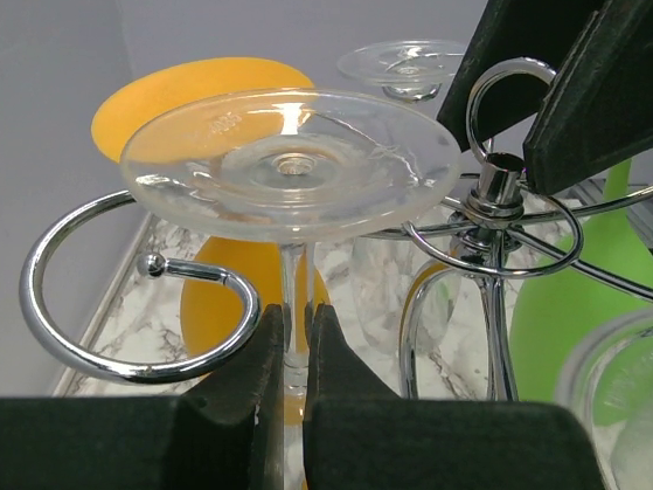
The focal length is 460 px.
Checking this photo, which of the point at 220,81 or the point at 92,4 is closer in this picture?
the point at 220,81

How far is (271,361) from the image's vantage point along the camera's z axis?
0.316 ft

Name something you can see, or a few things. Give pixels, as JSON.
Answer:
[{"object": "inverted wine glass", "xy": [292, 164]}]

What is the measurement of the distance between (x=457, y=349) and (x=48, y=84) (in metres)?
0.524

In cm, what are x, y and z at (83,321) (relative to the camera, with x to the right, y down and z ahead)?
(-28.9, 9.0, 53.7)

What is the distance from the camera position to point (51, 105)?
1.576 ft

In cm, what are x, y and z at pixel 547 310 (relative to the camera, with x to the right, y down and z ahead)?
(11.6, 3.4, 23.9)

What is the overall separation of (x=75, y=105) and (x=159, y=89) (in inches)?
17.90

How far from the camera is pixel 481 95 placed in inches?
5.24

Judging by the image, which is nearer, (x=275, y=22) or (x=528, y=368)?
(x=528, y=368)

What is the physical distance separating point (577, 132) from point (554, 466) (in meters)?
0.096

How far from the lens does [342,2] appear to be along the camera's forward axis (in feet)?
2.134

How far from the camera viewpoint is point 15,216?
0.419 m

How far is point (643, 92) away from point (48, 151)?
0.521 m

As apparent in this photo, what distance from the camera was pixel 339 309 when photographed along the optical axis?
56.4 centimetres

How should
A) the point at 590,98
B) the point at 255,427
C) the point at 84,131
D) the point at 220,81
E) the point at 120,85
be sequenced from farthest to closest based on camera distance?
the point at 120,85, the point at 84,131, the point at 220,81, the point at 590,98, the point at 255,427

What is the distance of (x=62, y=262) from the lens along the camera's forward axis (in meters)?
0.498

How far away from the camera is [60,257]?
496 millimetres
